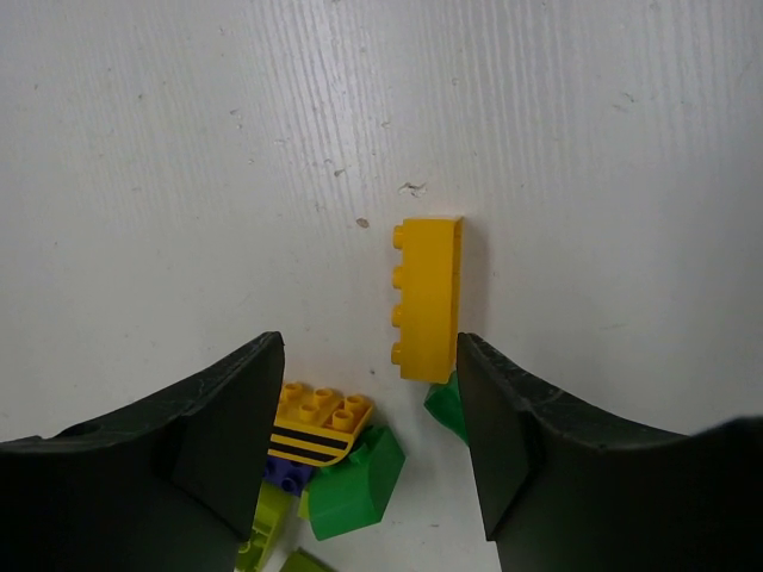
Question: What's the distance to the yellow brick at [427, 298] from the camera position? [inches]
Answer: 7.0 in.

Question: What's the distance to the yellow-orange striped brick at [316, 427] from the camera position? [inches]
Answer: 7.9 in.

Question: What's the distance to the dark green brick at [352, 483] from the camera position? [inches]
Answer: 7.7 in.

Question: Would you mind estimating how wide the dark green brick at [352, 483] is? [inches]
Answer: 1.2 in.

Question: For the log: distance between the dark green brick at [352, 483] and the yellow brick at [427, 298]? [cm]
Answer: 8.5 cm.

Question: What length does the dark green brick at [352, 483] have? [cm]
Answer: 5.3 cm.

